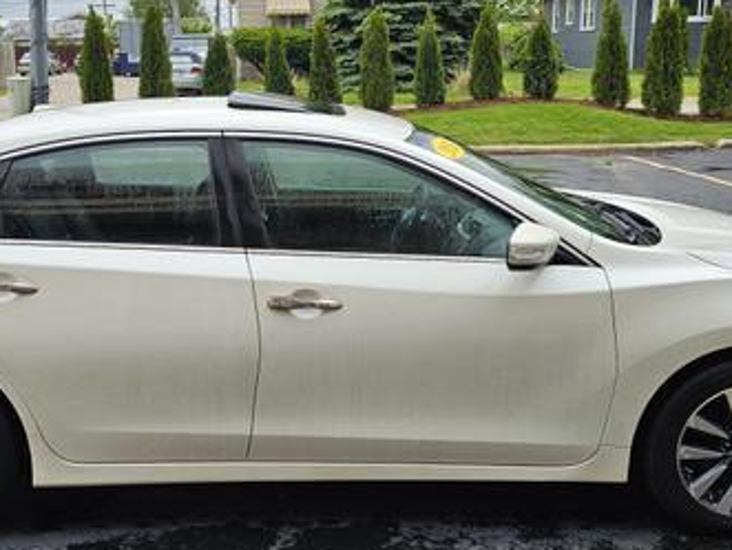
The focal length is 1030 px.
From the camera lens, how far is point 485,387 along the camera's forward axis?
3.54 metres

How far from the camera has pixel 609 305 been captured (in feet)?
11.6

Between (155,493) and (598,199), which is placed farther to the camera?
(598,199)

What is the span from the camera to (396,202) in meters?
3.59

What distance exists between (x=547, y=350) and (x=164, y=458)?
1.37 m

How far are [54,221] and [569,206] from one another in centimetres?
195

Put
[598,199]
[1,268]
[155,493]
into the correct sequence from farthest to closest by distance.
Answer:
[598,199], [155,493], [1,268]

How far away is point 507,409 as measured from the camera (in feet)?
11.7

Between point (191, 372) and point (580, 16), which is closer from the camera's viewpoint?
point (191, 372)

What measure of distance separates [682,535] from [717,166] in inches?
470

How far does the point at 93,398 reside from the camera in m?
3.47

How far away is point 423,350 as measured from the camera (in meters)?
3.49

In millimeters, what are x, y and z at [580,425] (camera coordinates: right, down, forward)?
(736, 519, 3599)

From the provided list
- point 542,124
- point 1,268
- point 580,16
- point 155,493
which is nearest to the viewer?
point 1,268

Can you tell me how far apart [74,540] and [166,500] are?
0.45 metres

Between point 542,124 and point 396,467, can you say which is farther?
point 542,124

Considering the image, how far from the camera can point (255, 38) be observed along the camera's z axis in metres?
39.8

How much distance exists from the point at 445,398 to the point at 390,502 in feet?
2.20

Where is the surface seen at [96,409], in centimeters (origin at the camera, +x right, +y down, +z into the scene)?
(-93, 47, 349)

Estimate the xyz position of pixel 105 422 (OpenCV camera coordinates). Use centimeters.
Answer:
(-90, 51, 350)

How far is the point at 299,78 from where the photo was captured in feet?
107

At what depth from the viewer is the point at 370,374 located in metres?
3.50

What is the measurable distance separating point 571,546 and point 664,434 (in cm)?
51
